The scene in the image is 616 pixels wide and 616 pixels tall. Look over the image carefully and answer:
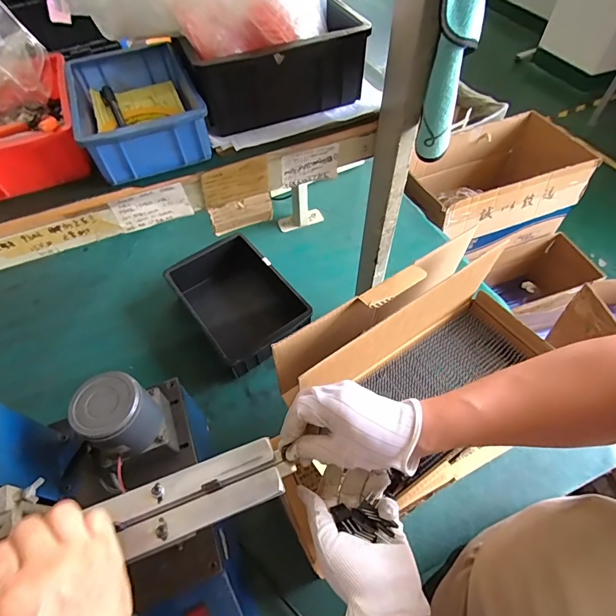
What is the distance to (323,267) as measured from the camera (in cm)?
95.2

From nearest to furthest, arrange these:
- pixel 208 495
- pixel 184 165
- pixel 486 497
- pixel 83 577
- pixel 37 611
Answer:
pixel 37 611, pixel 83 577, pixel 208 495, pixel 184 165, pixel 486 497

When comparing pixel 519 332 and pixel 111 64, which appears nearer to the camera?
pixel 111 64

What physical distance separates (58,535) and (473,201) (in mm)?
1345

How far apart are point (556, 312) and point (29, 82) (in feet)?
5.113

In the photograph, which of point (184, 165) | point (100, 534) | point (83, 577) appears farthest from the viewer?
point (184, 165)

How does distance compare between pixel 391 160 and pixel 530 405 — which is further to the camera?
pixel 391 160

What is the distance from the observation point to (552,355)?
0.358 metres

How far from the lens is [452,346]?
0.576m

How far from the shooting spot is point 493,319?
1.945ft

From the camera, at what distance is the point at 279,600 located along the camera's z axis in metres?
0.566

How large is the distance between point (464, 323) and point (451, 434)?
0.968 ft

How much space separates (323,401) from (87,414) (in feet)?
0.860

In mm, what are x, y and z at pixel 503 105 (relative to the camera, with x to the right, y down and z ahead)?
(840, -870, 1641)

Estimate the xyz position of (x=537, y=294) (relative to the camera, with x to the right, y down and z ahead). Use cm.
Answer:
(104.8, -6.0, 174.6)

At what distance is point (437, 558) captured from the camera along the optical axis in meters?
0.588

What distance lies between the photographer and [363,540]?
1.174 feet

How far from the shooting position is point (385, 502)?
397 millimetres

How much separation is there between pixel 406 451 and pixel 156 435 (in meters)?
0.309

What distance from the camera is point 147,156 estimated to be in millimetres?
412

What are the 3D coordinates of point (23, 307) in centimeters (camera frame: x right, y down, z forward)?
(-67.5, -0.1, 90.7)

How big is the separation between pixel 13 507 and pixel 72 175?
0.337 metres

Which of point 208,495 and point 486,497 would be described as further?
point 486,497
